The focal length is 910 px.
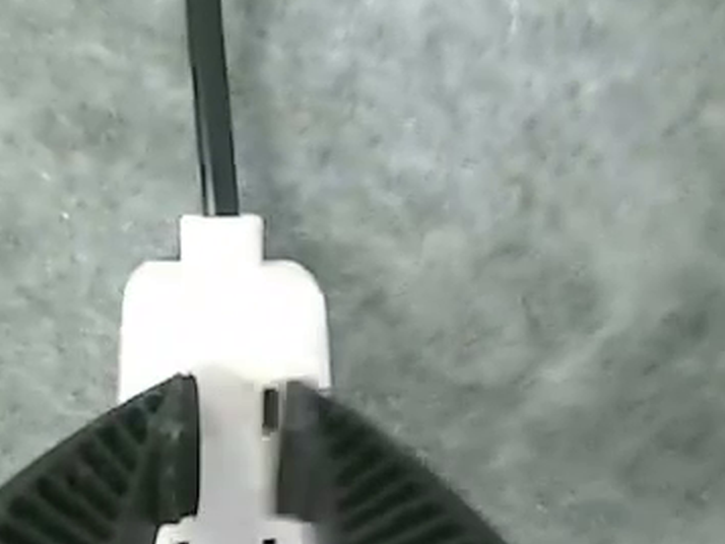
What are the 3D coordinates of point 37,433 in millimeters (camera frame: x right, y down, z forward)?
(-52, 26, 142)

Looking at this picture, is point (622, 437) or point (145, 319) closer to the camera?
point (145, 319)

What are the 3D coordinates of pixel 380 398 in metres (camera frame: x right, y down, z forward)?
(0.003, 0.021, 0.151)

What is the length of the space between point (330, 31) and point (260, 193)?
1.09 inches

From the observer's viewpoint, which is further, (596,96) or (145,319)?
(596,96)

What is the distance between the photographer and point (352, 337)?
0.149 m

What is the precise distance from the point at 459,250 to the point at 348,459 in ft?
0.165

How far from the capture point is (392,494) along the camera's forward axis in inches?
4.17

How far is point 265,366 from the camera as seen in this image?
132 mm

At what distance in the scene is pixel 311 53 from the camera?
0.472 feet

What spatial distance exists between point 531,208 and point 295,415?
56 mm

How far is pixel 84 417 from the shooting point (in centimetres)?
14.3

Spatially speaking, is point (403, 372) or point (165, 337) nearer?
point (165, 337)

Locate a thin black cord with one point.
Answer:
(210, 19)

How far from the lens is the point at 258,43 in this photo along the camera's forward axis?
142 mm

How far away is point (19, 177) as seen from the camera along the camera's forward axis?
0.138 metres

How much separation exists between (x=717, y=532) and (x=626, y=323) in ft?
0.131

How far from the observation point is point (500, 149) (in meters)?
0.150
